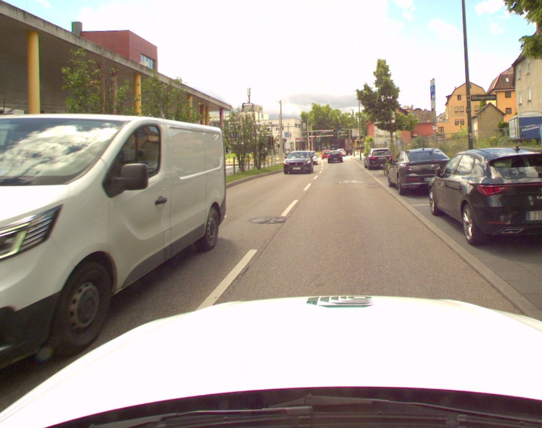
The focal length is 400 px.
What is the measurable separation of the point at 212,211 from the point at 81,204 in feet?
10.2

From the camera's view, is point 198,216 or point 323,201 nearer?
point 198,216

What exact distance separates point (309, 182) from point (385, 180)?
3.43 metres

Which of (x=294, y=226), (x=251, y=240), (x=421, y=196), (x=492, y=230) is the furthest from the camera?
(x=421, y=196)

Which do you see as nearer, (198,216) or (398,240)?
(198,216)

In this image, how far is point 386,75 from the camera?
62.5 ft

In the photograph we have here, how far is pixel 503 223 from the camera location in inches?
198

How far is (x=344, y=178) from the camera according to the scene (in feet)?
65.4

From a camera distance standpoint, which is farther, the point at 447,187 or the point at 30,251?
the point at 447,187

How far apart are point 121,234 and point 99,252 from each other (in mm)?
309

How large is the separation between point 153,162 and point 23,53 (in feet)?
45.2

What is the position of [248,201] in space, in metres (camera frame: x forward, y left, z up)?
(12.03, 0.59, 0.41)

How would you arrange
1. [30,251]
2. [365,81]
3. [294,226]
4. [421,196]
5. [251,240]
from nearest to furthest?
[30,251]
[251,240]
[294,226]
[421,196]
[365,81]

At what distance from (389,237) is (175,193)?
3.71 m

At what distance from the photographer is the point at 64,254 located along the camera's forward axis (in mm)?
3289

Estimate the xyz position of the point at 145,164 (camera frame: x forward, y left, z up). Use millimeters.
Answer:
(5020, 1462, 608)

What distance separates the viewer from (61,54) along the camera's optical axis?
15.0 metres

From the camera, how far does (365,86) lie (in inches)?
752

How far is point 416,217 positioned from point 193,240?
16.6ft

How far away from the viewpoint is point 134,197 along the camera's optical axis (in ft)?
13.3

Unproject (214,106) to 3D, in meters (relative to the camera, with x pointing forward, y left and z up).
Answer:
(28.43, 3.90, 7.59)

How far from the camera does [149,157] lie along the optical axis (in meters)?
5.12

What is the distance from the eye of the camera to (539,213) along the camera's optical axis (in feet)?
16.3
